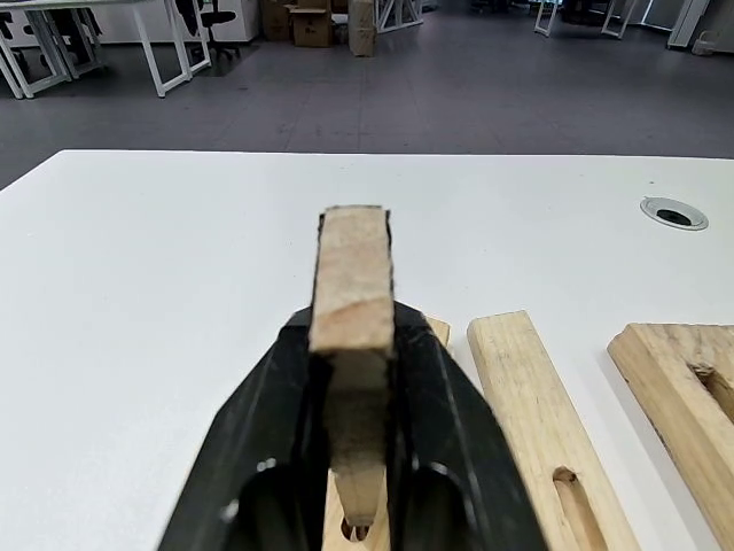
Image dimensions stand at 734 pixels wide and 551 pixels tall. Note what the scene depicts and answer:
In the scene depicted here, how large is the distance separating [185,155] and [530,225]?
1.289ft

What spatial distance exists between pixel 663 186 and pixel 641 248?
0.129 m

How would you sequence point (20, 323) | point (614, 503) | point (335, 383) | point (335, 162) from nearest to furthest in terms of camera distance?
1. point (335, 383)
2. point (614, 503)
3. point (20, 323)
4. point (335, 162)

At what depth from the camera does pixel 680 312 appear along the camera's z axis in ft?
0.775

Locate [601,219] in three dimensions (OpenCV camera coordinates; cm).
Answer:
(21.5, -6.7, 31.7)

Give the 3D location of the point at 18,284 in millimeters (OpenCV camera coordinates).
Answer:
(-264, -7, 262)

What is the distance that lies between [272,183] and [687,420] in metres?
0.369

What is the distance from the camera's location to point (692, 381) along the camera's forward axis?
16.9 cm

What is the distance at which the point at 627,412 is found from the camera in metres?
0.186

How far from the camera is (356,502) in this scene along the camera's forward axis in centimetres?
9.8

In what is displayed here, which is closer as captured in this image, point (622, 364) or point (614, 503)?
point (614, 503)

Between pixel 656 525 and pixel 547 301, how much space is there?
136mm

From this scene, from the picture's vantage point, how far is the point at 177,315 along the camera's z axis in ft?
0.785

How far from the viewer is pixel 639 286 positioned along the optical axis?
0.256 metres

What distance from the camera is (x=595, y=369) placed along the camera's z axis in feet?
0.672

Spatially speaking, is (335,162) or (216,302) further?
(335,162)

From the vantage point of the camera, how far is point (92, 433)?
0.597 feet
